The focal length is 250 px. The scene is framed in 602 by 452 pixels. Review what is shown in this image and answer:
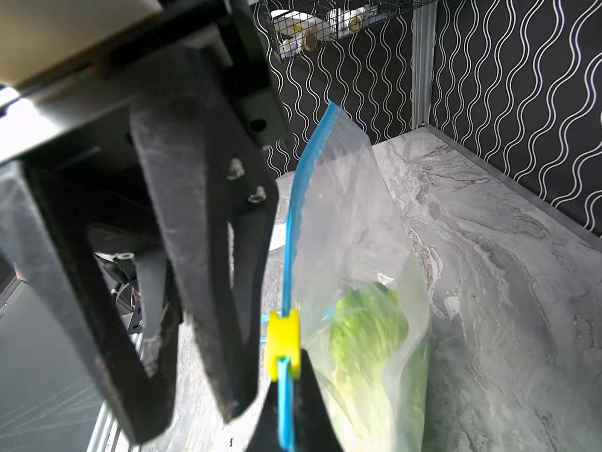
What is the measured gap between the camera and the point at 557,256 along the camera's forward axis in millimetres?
383

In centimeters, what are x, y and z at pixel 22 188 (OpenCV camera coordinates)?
(-7.0, -0.9, 6.1)

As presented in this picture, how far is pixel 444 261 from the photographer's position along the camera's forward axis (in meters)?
0.427

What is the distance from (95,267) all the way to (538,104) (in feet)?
2.058

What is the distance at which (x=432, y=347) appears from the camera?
1.135 ft

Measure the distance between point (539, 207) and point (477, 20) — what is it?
0.357m

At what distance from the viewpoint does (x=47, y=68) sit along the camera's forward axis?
0.064 metres

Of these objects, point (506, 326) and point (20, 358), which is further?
point (20, 358)

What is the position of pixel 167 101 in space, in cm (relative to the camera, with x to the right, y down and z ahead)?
(-3.4, -3.0, 6.4)

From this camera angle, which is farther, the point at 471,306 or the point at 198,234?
the point at 471,306

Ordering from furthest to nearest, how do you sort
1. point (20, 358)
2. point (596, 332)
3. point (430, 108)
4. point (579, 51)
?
1. point (430, 108)
2. point (20, 358)
3. point (579, 51)
4. point (596, 332)

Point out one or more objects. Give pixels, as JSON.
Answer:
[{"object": "zip-top bag", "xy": [359, 235]}, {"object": "yellow slider", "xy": [283, 336]}]

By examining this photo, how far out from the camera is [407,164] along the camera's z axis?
0.617 meters

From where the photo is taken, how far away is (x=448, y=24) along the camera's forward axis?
0.568m

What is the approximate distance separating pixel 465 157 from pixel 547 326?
1.211 feet

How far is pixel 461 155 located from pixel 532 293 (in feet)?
1.090

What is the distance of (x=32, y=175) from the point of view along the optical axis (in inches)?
2.50

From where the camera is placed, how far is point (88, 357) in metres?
0.066
